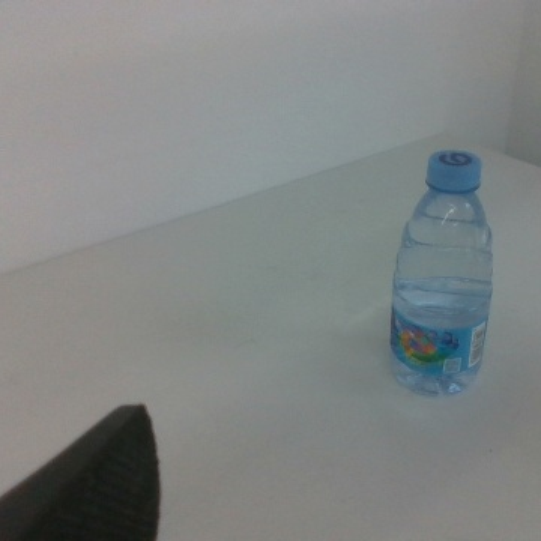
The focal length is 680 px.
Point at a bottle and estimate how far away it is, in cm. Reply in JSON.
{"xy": [444, 262], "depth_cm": 42.0}
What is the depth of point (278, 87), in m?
0.709
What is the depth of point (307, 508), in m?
0.394
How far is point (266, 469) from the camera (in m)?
0.420
